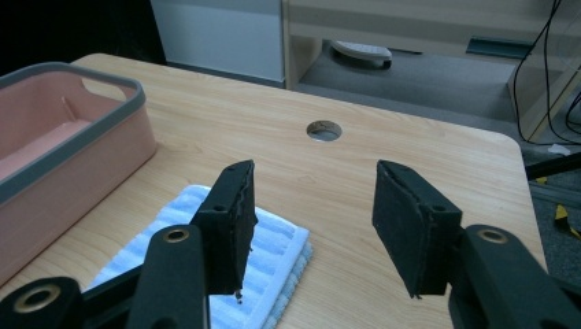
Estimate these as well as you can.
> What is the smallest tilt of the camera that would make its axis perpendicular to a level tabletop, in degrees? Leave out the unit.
47
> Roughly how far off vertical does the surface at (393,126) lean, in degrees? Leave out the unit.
90
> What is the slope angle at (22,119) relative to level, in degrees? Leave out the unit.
87
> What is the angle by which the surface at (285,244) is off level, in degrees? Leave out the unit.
7
